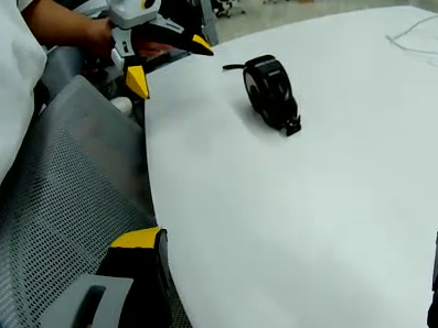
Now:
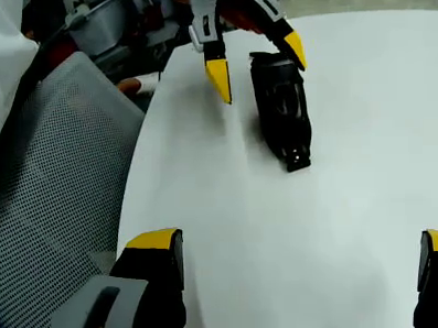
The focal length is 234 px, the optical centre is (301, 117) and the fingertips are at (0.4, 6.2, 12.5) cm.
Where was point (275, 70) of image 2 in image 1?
[256, 69]
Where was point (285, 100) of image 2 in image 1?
[280, 84]
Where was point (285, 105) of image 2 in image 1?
[280, 87]
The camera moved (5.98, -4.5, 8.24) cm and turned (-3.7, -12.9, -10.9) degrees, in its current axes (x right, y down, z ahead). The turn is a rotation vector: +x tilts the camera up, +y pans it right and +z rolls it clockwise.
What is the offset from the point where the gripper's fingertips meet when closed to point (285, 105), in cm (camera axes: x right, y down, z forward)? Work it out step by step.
Same point in image 1: (280, 87)
Lens distortion: small
With the camera's turn undone = (280, 87) rotated by (3.7, 12.9, 10.9) degrees = (340, 73)
Disparity in x = 340 - 285 = 55 px
Pixels from centre = 340 - 301 = 39 px
Depth = (focal length * move right - pixels from centre * move ahead) / disparity = (234 * 5.98 - 39 * 8.24) / 55 = (1399.32 - 321.36) / 55 = 1077.96 / 55 = 19.6 cm
Right of the camera = (x - centre x) * depth / focal length = (285 - 301) * 19.6 / 234 = -1.3 cm
Down from the camera = (y - centre y) * depth / focal length = (105 - 117) * 19.6 / 234 = -1.0 cm
From the fingertips = (right, down, depth) - fingertips = (-1.3, -1.0, 19.6) - (0.4, 6.2, 12.5) = (-1.7, -7.2, 7.1) cm
Would closing now pinch that exact spot? no
